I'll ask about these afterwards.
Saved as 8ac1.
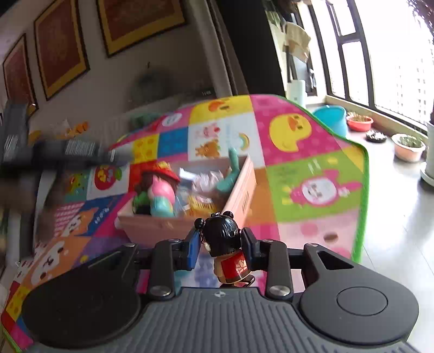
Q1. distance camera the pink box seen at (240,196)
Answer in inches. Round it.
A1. Close to 12 inches.

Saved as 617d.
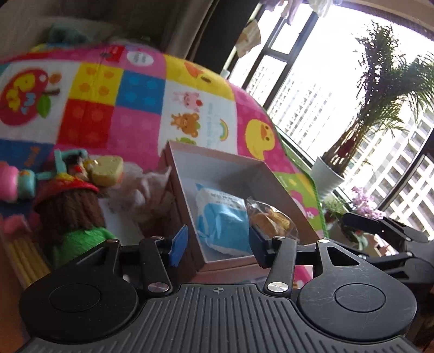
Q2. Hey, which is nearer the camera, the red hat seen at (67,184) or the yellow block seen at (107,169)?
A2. It looks like the red hat is nearer.

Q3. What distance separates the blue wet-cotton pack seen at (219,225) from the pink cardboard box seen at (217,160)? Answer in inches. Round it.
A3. 5 inches

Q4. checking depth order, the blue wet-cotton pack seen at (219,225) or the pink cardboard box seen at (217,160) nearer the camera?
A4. I'd say the blue wet-cotton pack.

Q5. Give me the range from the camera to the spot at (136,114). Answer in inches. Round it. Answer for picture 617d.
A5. It's 14 inches away.

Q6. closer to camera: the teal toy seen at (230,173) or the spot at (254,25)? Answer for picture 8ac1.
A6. Pretty sure it's the teal toy seen at (230,173).

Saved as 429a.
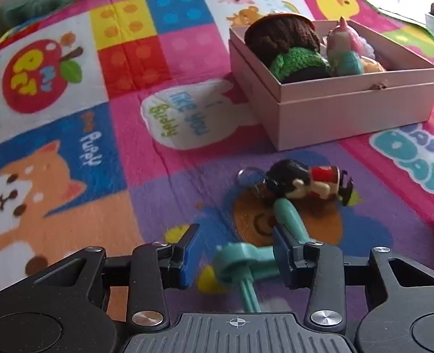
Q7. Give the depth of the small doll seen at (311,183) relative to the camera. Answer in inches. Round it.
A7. I'd say 8 inches.

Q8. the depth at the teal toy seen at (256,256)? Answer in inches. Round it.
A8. It's 7 inches away.

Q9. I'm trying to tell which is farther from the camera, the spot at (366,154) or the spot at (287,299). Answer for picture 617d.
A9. The spot at (366,154) is the farther one.

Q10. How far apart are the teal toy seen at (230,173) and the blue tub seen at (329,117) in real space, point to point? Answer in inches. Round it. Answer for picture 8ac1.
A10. About 40 inches, straight-line.

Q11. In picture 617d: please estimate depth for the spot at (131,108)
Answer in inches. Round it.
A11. Looks like 14 inches.

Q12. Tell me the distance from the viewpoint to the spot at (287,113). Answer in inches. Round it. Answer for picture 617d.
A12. 98 inches from the camera.

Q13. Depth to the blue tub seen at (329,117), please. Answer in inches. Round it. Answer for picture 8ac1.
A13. I'd say 42 inches.

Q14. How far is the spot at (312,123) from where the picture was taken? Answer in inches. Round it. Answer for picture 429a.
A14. That's 10 inches.

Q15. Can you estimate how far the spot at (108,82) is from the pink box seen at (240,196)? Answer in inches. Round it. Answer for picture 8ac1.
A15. About 64 inches apart.

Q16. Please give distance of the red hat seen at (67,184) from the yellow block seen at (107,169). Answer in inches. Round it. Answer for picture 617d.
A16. Around 4 inches.

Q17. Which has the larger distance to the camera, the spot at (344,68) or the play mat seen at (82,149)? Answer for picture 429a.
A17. The play mat seen at (82,149) is farther.

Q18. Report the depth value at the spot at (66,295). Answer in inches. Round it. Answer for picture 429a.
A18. Its depth is about 3 inches.

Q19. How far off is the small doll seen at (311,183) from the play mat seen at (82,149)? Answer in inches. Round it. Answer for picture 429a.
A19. Somewhere around 10 inches.

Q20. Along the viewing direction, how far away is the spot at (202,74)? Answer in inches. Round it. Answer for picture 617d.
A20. Depth: 20 inches.

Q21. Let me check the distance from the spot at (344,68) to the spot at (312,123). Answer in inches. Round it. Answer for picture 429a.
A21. Roughly 2 inches.

